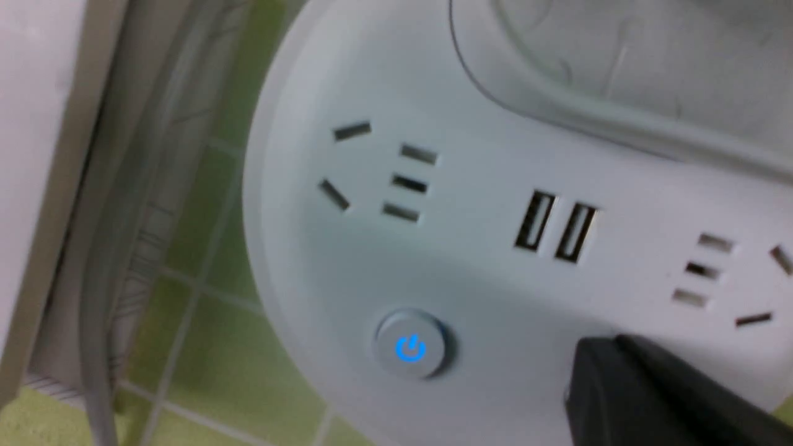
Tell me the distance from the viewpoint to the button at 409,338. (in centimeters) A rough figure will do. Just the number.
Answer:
12
